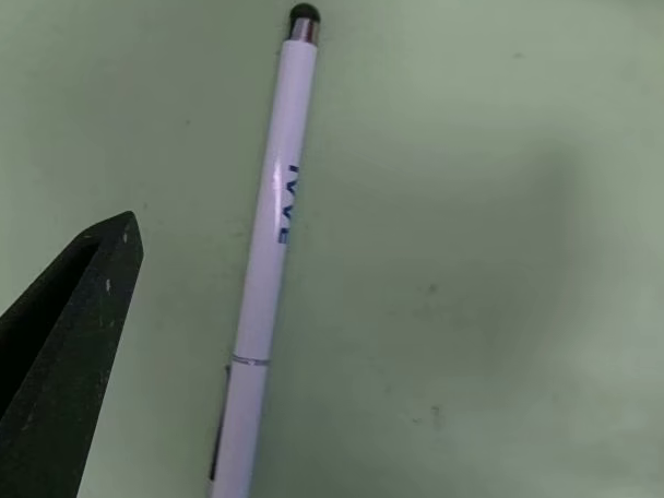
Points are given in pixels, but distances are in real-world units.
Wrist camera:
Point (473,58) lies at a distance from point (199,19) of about 0.078m.
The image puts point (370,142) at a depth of 0.196m.
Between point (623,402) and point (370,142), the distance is 0.096m.
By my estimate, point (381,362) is 0.190m from the camera.
